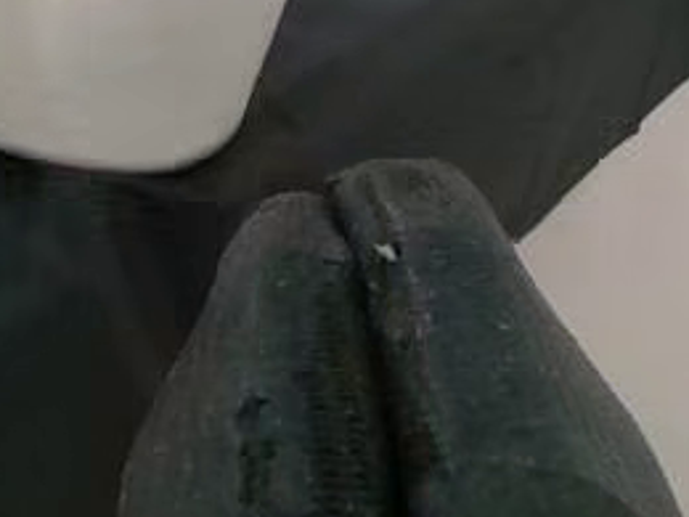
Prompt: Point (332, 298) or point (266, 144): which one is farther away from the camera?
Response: Point (266, 144)

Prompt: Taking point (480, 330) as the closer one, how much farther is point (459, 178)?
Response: About 0.9 inches

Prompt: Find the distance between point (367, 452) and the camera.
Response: About 2.6 inches

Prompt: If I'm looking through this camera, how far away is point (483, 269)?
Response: About 3.0 inches

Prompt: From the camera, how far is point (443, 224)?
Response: About 3.1 inches

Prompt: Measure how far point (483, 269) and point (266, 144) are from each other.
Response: About 6.0 inches

